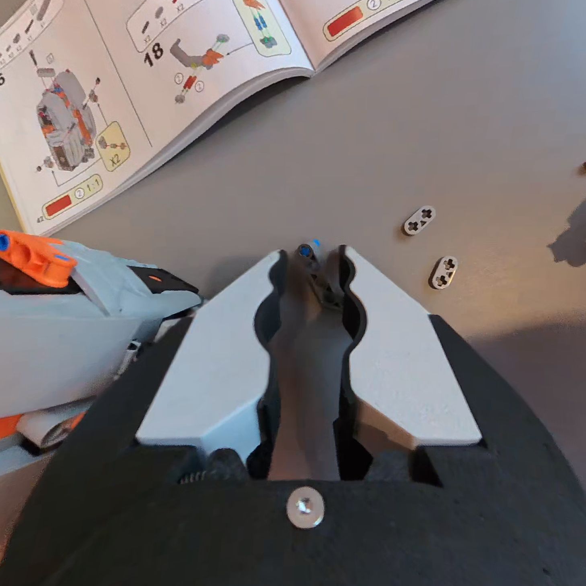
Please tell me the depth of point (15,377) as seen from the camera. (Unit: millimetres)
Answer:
72 mm
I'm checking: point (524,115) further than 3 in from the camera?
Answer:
Yes
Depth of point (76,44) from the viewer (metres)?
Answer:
0.177 m
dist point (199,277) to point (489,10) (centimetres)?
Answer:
18.4 cm
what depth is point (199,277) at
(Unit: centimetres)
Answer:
17.0 cm
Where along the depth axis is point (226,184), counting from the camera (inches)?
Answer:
6.6 in
